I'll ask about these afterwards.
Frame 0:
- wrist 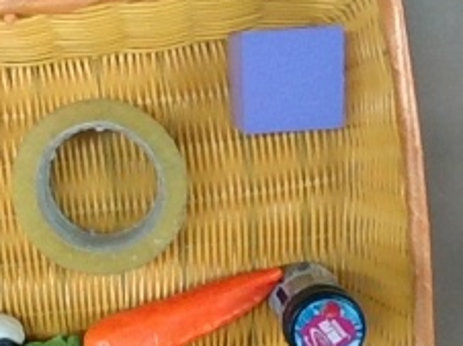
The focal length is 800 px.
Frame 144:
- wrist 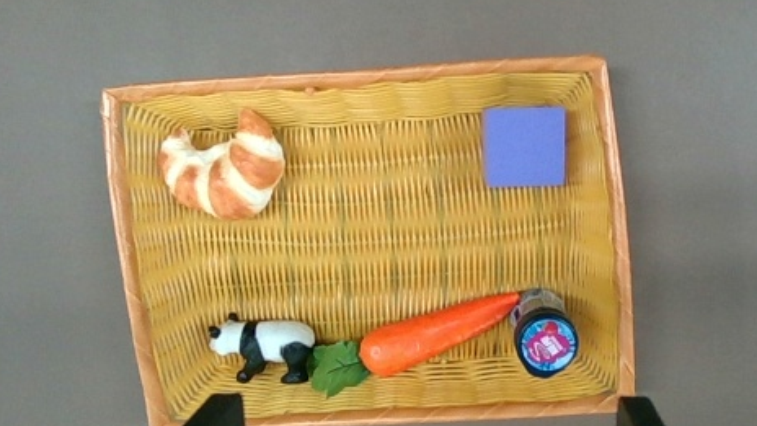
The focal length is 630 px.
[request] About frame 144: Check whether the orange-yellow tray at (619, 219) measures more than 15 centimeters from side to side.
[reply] Yes.
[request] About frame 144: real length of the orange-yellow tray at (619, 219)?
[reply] That's around 39.7 centimeters.
